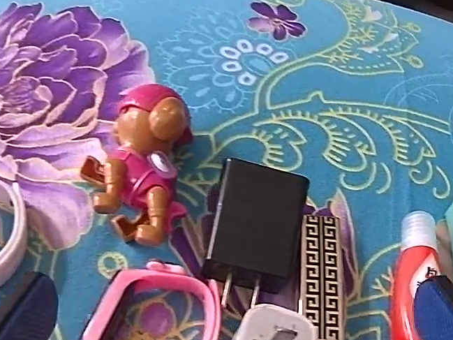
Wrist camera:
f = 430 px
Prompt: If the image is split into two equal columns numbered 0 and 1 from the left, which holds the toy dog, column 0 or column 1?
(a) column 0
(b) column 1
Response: (a)

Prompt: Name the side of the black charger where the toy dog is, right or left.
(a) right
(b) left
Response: (b)

